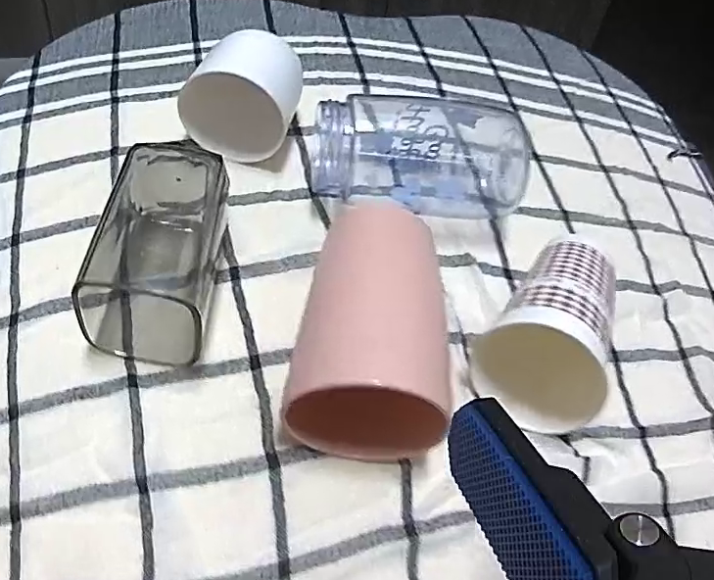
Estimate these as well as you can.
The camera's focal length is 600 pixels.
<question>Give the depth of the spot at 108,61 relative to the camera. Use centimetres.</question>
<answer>40.1 centimetres</answer>
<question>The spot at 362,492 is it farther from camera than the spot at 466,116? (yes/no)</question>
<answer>no</answer>
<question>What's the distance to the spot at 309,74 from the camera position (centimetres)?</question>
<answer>43.3 centimetres</answer>
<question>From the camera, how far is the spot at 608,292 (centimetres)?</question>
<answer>30.7 centimetres</answer>
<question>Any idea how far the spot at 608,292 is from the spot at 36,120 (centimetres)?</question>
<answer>37.6 centimetres</answer>
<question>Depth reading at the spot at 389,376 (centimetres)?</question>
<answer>23.2 centimetres</answer>
